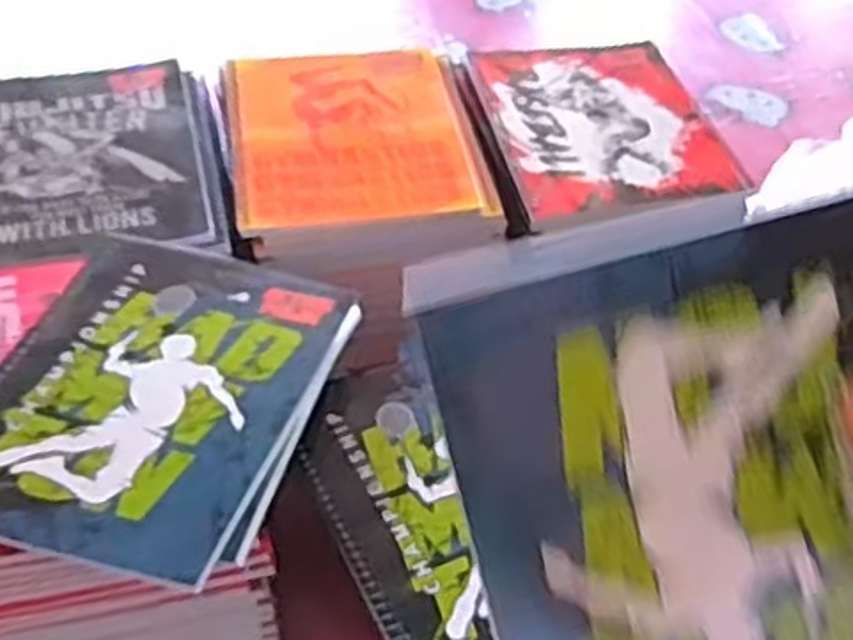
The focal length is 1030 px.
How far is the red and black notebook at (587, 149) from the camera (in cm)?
72.3
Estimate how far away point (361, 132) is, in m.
0.689
